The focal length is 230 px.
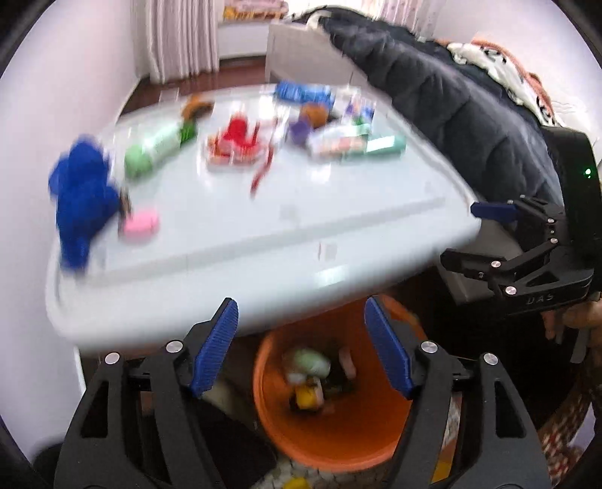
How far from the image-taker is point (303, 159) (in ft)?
1.005

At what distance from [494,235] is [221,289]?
48.6cm

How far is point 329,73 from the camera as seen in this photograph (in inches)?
26.85

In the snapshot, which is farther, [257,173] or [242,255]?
[257,173]

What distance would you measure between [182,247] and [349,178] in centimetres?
22.2

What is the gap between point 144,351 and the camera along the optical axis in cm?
16.3

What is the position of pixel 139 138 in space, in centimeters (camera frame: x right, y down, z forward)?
(-28.5, -18.6, 29.9)

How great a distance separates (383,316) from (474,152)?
0.437 m

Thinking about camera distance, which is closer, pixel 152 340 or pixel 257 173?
pixel 152 340

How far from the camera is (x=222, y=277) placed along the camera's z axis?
0.201 metres

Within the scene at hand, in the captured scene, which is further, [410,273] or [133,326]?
[410,273]

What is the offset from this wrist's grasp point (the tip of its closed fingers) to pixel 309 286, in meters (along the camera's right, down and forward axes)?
(0.006, 0.003, 0.076)

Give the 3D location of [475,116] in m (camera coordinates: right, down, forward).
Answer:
(0.334, -0.248, 0.304)

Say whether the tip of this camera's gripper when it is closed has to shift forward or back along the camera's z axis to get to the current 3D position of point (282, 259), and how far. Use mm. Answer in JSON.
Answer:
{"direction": "forward", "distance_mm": 89}

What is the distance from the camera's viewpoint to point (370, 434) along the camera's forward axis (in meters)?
0.274

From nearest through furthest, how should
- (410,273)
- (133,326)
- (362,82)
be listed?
(133,326) < (410,273) < (362,82)

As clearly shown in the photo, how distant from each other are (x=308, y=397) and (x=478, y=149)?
22.68 inches

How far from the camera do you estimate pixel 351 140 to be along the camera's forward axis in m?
0.309

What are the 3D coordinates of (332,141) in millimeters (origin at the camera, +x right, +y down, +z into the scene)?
(43, -147, 308)

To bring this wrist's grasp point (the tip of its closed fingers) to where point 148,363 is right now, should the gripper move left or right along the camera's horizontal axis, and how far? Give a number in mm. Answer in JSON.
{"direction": "left", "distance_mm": 54}

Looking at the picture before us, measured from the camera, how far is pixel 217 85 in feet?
4.088

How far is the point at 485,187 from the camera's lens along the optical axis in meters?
0.337

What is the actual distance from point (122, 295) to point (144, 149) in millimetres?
185

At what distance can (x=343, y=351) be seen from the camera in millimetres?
450

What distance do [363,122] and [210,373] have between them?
37.2 centimetres

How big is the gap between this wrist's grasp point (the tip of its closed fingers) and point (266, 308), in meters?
0.070

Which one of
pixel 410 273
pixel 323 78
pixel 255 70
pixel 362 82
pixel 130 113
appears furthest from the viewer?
pixel 255 70
